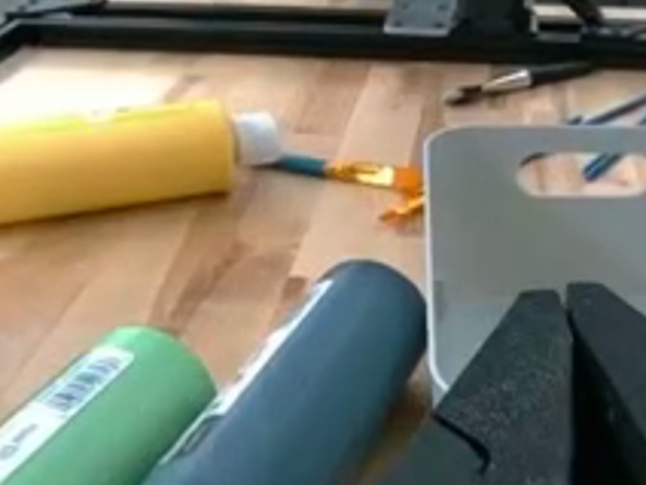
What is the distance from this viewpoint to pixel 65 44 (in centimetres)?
76.7

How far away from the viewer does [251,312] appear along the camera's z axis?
1.451 feet

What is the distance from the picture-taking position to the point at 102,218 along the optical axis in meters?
0.524

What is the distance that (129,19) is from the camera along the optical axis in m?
0.776

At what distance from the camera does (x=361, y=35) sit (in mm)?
733

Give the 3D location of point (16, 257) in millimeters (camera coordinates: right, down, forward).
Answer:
(-141, 6, 492)

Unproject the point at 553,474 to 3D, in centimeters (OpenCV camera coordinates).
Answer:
(1.6, 1.6, 6.6)

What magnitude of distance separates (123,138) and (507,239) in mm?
214

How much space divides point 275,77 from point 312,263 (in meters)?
0.259

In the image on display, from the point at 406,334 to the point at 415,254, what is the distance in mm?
146

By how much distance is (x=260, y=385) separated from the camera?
0.988ft

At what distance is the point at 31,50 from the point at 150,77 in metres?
0.110

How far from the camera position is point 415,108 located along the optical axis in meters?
0.644

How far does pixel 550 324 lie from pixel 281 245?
0.403 meters

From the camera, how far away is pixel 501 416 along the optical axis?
7.4 centimetres

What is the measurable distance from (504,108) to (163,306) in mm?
293

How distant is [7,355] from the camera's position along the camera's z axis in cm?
42.3

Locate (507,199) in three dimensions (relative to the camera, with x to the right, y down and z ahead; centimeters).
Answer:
(7.6, -1.7, 39.6)
